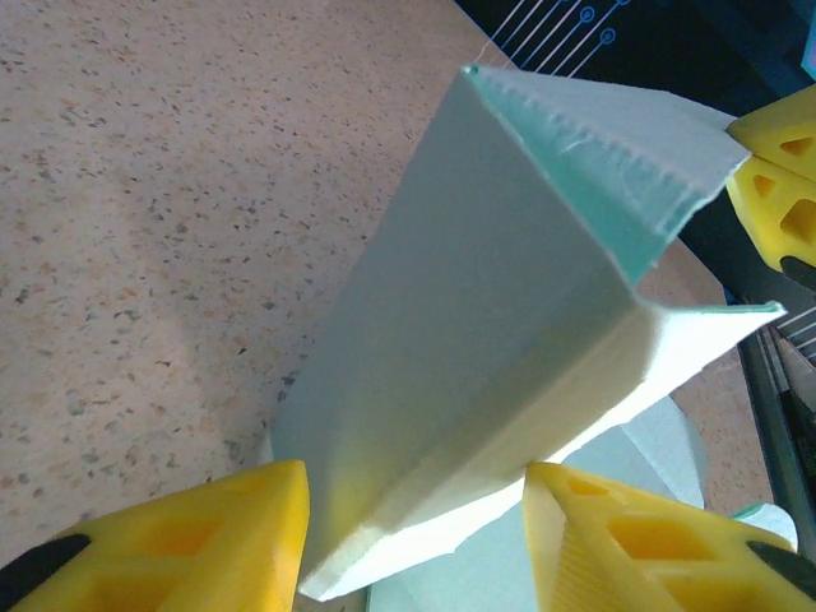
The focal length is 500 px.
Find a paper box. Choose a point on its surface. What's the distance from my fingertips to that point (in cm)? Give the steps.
Where the fingertips would meet: pixel (414, 487), depth ≈ 9.3 cm
Paper box: pixel (485, 293), depth ≈ 7.2 cm
Forward = object depth - fingertip depth = 7.2 - 9.3 = -2.1 cm
Right of the fingertips ≈ 1.0 cm
Down from the fingertips ≈ -3.6 cm
Total distance = √(forward² + right² + down²) = √((-2.1)² + 1.0² + (-3.6)²) = 4.3 cm
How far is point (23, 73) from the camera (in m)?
0.15
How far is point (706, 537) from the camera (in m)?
0.06
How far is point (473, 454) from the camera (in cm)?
7.6
